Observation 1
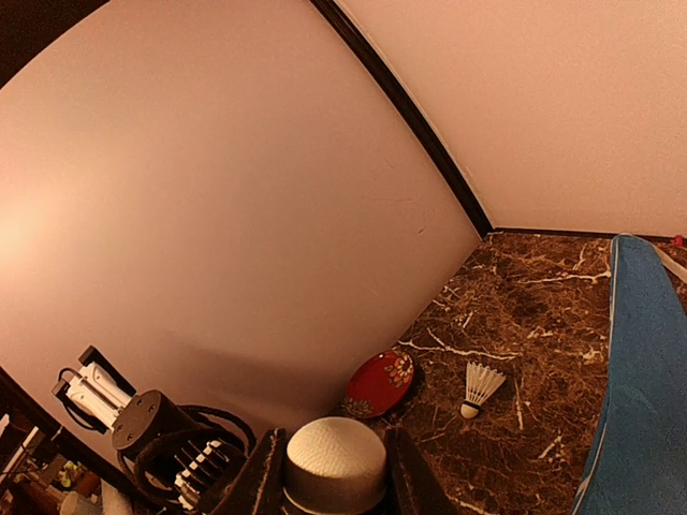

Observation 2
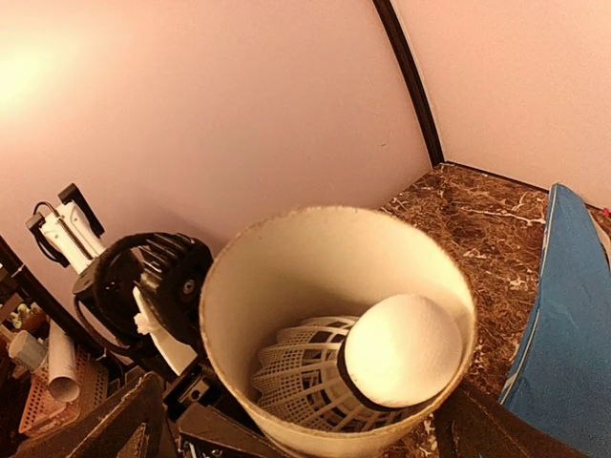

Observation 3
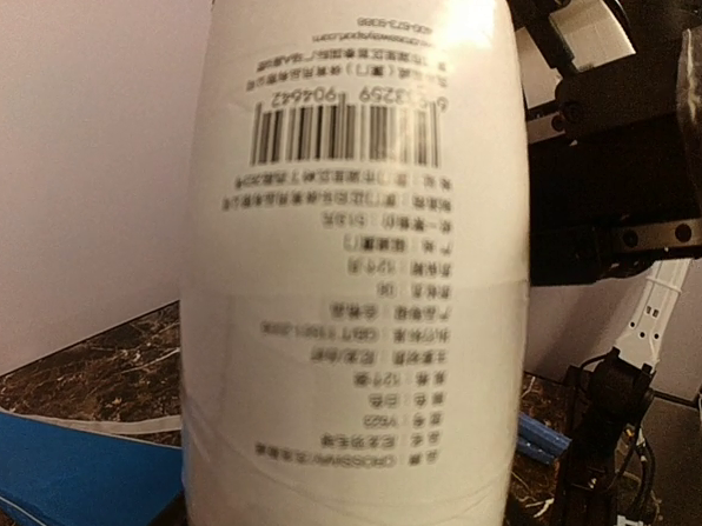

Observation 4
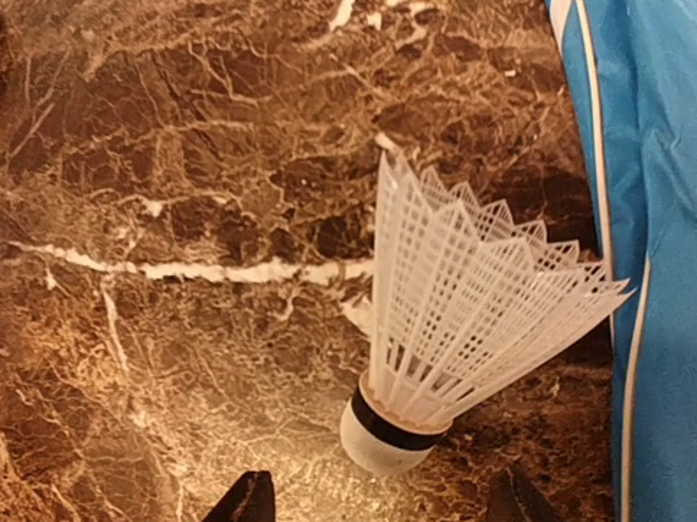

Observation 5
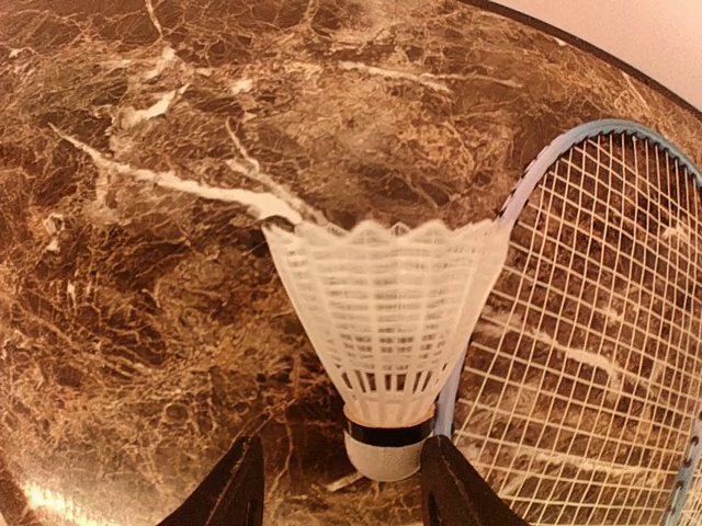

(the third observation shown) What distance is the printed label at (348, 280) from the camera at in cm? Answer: 4.2
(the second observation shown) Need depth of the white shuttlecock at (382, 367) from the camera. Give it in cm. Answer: 6.2
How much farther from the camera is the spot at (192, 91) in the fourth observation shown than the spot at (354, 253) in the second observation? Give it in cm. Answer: 8.5
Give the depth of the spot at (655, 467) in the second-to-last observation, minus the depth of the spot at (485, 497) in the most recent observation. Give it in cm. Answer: 4.0
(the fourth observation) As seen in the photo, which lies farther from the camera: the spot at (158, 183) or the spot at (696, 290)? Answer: spot at (158, 183)
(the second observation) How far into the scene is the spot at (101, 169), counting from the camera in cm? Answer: 54.3
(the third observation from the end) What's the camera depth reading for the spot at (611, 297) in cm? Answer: 60.7
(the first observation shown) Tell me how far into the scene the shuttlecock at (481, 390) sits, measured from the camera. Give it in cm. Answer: 47.8
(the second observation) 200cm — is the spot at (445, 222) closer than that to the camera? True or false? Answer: true
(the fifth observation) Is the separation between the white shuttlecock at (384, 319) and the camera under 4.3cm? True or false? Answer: false
